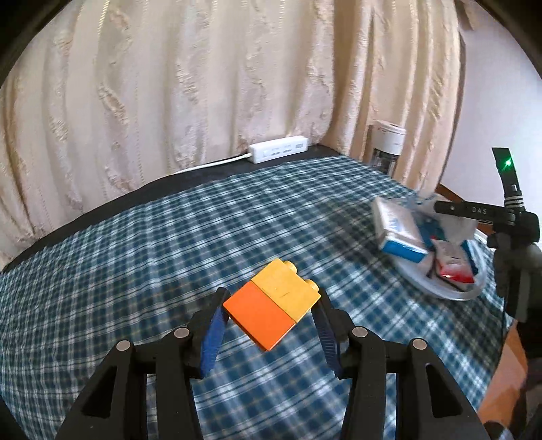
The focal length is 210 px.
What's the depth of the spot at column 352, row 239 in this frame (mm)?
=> About 295 mm
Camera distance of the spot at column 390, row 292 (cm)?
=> About 22.3 cm
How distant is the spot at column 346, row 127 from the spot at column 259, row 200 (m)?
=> About 0.406 m
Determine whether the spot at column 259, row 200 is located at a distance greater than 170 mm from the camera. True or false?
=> True
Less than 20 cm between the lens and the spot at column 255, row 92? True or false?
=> False
